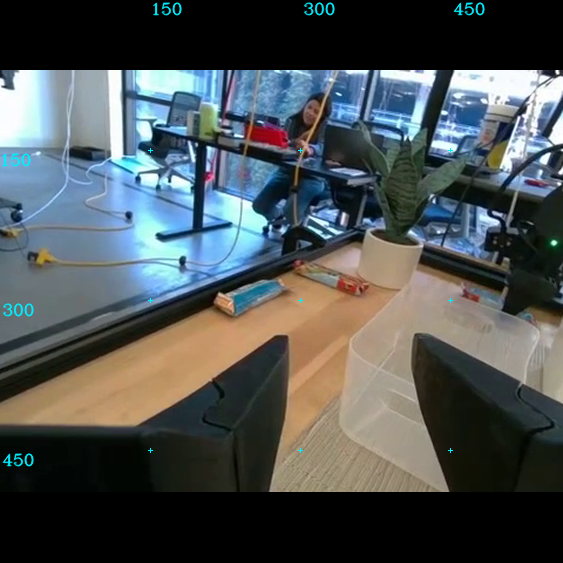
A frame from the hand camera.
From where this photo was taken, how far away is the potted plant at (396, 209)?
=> about 0.6 metres
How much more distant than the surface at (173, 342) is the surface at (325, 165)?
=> about 1.8 metres
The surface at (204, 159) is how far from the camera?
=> about 2.9 metres
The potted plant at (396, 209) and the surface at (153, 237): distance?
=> about 2.7 metres
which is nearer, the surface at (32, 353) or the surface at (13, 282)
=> the surface at (32, 353)
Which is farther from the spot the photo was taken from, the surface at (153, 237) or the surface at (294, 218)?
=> the surface at (153, 237)
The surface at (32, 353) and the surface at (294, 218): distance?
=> about 2.2 metres
